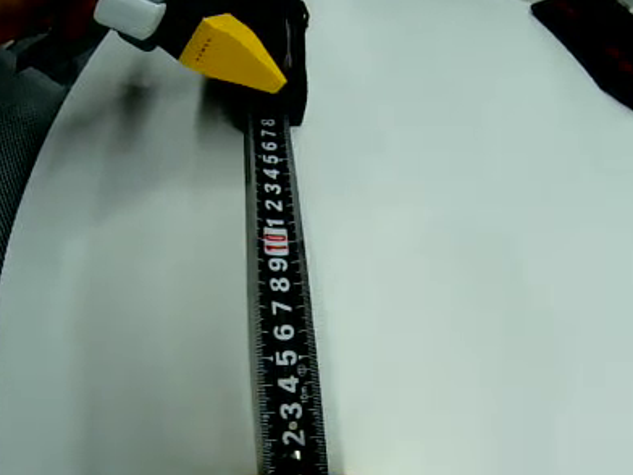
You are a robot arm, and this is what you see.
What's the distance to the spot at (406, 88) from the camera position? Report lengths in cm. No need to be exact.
Depth: 21 centimeters.
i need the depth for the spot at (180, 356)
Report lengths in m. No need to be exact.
Somewhere near 0.13 meters.
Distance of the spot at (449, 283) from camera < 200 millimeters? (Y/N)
Y
